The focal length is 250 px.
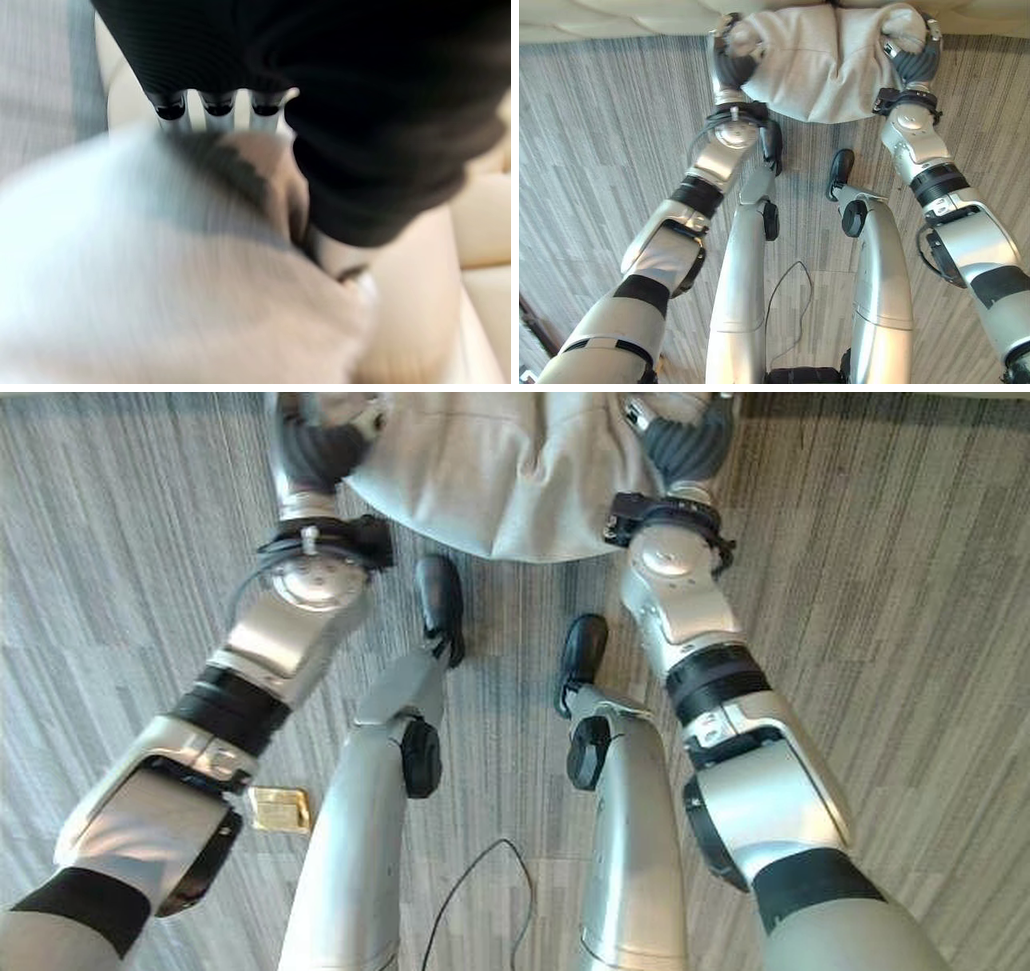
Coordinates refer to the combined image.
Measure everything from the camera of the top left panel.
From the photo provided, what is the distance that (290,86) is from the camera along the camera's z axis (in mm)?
67

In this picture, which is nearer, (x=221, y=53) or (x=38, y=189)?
(x=221, y=53)

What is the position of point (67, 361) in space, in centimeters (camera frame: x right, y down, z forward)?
(-5.9, 4.8, 7.6)

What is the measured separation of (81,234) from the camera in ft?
0.301

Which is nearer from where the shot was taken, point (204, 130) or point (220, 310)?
point (220, 310)

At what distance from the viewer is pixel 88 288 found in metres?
0.083

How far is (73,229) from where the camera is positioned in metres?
0.093

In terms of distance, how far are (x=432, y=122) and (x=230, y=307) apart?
75 millimetres

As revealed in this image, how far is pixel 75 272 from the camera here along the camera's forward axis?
0.280 feet

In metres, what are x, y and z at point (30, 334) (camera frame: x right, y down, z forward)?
(-0.072, 0.040, 0.077)

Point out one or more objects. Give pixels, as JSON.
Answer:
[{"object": "cushion", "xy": [159, 271]}]

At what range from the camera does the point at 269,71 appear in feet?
0.211

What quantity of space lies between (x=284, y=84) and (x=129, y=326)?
8.9 cm

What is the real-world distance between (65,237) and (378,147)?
10.7 cm

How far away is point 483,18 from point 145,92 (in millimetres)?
96

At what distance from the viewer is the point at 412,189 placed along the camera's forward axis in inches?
2.39

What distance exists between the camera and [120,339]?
0.255 ft

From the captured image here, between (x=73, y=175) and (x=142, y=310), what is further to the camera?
(x=73, y=175)
